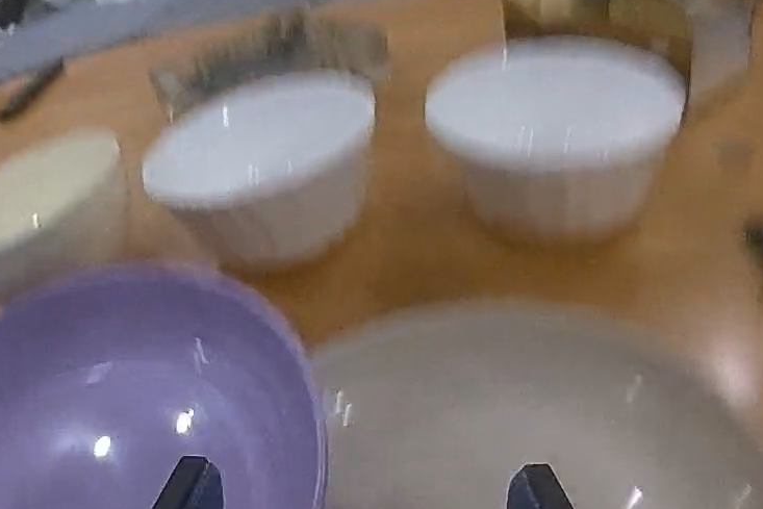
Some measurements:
**Tell me the width of the bowl at (305, 136) in the real world. No need to be exact. Don't use digits.**
Ten centimetres.

